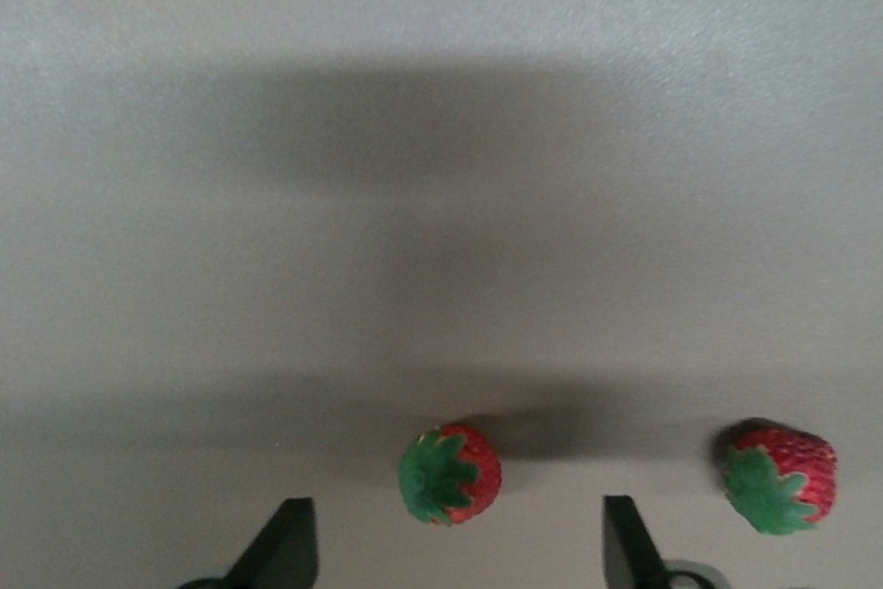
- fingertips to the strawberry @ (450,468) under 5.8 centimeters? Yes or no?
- Yes
